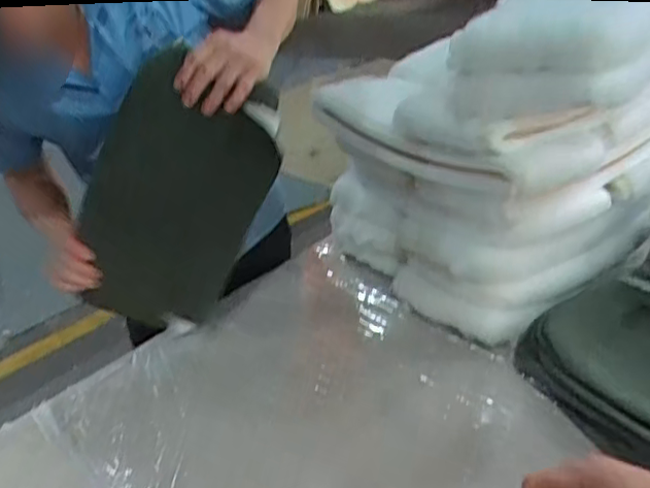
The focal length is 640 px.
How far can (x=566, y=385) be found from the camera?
82.0 cm

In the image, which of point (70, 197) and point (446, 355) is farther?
point (70, 197)

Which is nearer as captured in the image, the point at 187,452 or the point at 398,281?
the point at 187,452

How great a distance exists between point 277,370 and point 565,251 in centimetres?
47.1

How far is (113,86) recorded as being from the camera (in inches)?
38.34

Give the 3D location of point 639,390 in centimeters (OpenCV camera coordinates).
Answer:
(38.8, 18.1, 78.4)

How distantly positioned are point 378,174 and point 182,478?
0.525 m

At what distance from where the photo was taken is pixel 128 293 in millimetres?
1162

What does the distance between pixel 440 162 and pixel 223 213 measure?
1.095ft

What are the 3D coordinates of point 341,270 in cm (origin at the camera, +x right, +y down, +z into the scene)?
(3.3, 5.3, 126.5)

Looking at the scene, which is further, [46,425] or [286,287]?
[286,287]

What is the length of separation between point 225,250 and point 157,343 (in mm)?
220

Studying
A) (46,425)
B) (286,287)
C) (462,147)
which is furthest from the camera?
(286,287)

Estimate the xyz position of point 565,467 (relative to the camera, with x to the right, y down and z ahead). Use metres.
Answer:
(0.172, 0.160, 0.454)

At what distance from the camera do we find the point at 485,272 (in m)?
0.923

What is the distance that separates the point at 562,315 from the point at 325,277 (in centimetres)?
45.2

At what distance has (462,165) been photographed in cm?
85.0

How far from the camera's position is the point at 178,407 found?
37.12 inches

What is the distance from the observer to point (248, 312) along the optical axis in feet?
3.666

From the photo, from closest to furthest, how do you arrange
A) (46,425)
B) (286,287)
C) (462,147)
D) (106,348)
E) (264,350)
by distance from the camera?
(462,147) < (46,425) < (264,350) < (286,287) < (106,348)

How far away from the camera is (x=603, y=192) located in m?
0.929

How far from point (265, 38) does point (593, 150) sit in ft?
1.587

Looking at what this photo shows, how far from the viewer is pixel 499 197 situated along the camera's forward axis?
0.823 meters
